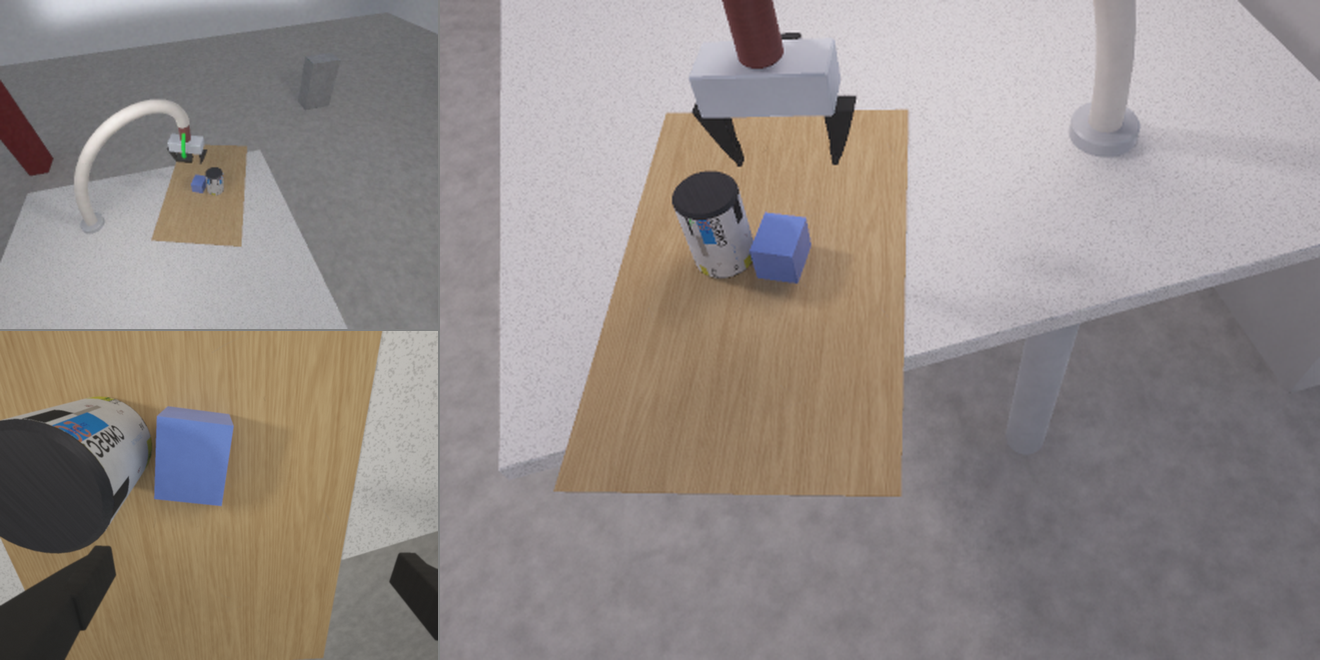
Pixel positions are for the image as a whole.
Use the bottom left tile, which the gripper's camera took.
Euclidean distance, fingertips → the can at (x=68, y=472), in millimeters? Estimated at 96 mm.
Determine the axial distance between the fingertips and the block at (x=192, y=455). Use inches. Approximately 4.3 in.
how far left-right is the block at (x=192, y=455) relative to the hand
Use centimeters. Close to 3.3 cm left.
